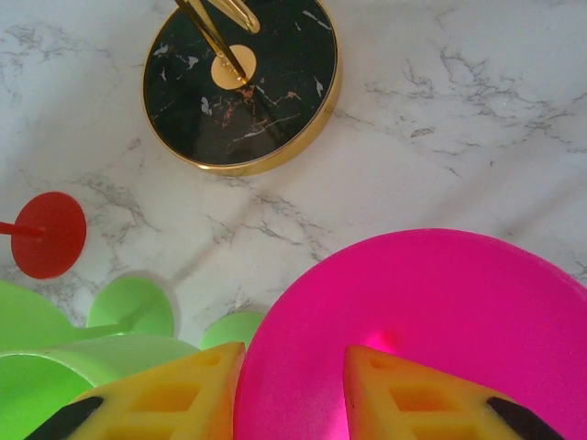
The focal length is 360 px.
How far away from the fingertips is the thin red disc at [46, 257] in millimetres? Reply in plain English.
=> The straight-line distance between the gripper tips and the thin red disc at [46, 257] is 291 mm.
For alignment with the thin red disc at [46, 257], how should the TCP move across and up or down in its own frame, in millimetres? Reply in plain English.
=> To line the gripper up with the thin red disc at [46, 257] in its own frame, it should move 209 mm to the left and 78 mm down.
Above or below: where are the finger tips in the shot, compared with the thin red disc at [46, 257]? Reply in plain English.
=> The finger tips appear below the thin red disc at [46, 257] in the shot.
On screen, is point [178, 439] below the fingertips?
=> Yes.
